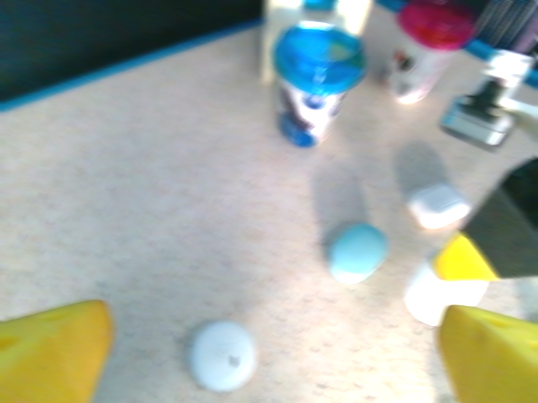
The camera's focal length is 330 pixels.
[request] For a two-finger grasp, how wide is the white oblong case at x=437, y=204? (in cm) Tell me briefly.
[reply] 5.7cm, roughly.
